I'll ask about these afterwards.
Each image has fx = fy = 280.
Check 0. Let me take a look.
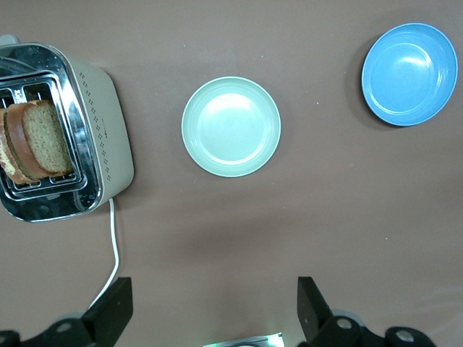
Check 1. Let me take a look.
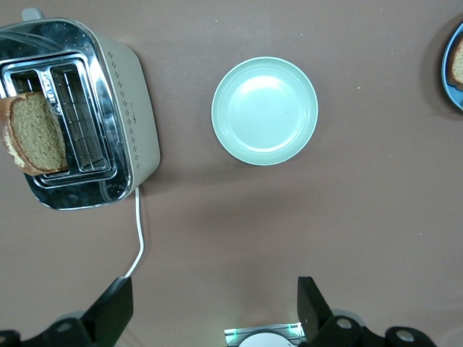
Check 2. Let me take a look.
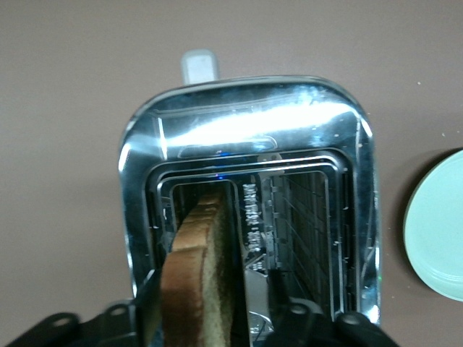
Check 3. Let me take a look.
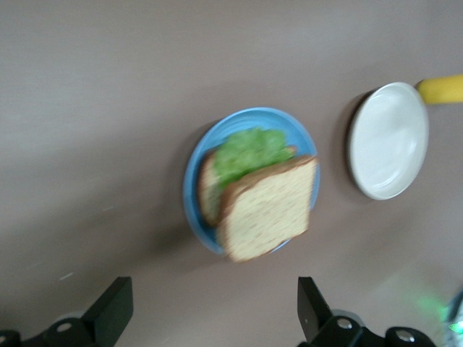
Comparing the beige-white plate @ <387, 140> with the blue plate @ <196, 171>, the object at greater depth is the beige-white plate.
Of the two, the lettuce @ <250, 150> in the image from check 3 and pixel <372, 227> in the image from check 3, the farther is pixel <372, 227> in the image from check 3.
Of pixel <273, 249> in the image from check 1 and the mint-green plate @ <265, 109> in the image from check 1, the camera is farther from pixel <273, 249> in the image from check 1.
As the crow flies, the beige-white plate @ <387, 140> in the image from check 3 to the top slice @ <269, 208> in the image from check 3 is 30.2 cm.
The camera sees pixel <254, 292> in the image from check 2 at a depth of 17.1 cm.
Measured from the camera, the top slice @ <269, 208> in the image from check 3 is 33.1 cm away.
